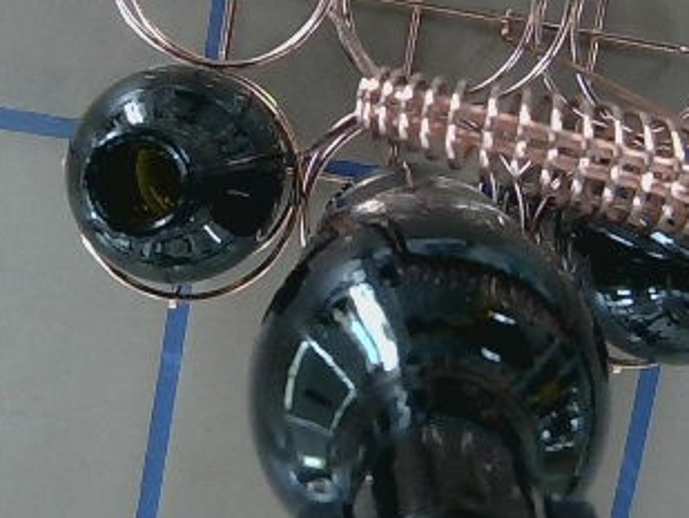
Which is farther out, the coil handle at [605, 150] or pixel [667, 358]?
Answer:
Pixel [667, 358]
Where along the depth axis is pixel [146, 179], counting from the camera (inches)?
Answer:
Around 9.5 in
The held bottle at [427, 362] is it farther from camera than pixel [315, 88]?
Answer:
No
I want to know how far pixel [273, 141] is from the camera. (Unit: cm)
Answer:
Around 33.8 cm
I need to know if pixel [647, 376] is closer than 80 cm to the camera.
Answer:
Yes
